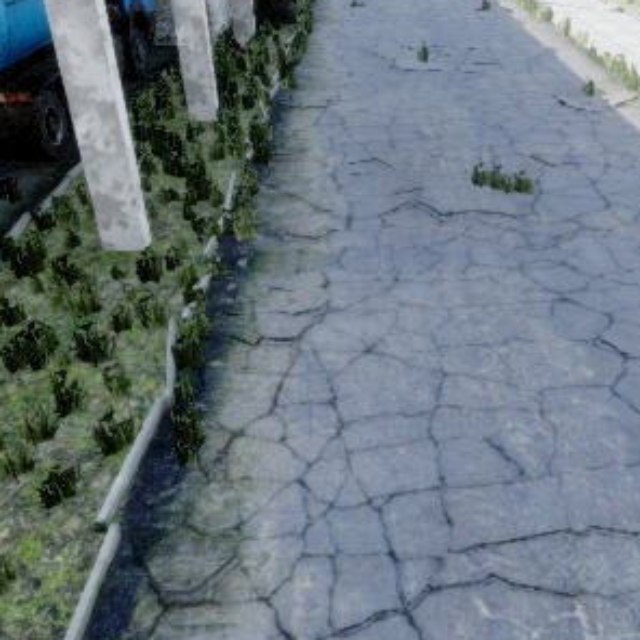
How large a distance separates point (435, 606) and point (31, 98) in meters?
10.7

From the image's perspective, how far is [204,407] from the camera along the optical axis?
23.2ft

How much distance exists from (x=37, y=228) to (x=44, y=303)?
7.28ft

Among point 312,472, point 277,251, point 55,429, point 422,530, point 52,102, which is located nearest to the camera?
point 422,530

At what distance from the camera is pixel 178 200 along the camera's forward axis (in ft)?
37.6

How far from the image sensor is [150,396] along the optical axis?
7.27 metres

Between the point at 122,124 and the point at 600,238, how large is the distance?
6722 millimetres

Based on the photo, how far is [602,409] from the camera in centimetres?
664

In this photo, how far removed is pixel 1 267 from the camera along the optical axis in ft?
32.2

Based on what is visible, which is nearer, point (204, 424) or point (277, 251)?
point (204, 424)

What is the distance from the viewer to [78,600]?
17.6ft

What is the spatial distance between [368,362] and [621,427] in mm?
2637

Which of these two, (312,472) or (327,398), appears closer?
(312,472)

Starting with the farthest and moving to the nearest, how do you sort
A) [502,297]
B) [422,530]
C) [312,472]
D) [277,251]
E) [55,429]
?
1. [277,251]
2. [502,297]
3. [55,429]
4. [312,472]
5. [422,530]

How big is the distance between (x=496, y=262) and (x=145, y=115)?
29.6ft

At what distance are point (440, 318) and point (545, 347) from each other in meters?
1.28

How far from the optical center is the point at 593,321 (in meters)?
7.89

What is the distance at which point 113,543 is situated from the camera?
222 inches

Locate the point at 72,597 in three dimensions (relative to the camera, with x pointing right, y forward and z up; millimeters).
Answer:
(-1789, 5390, -2023)

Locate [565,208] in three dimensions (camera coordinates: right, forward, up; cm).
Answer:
(387, 1047, 176)

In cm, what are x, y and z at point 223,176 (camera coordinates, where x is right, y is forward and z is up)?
(-165, 1225, 256)

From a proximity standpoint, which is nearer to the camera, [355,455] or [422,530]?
[422,530]

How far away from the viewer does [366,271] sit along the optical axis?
9166 millimetres
